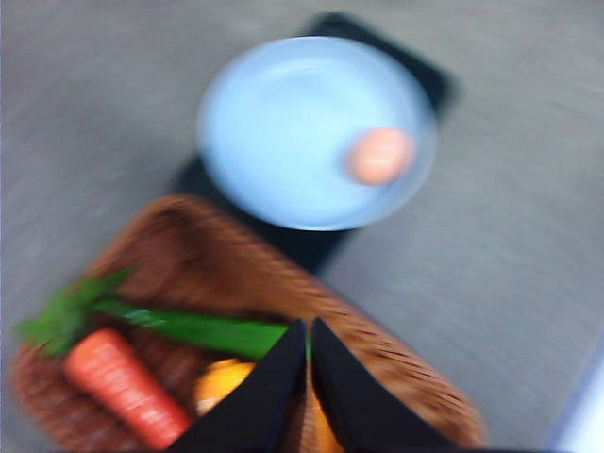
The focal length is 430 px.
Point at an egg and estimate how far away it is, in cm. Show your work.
Location: (380, 156)
Edges: (349, 156), (412, 156)
Span in the image = 412 - 349 = 63 px
True span ≈ 6.1 cm
Depth = focal length * true span / span in the image = 430 * 6.1 / 63 = 41.6 cm
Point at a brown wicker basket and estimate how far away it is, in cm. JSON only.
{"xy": [195, 260], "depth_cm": 39.0}
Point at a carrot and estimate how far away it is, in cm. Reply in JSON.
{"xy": [101, 365], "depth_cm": 31.3}
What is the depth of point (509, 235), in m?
0.395
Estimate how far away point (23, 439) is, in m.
0.364
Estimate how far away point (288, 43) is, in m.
0.440
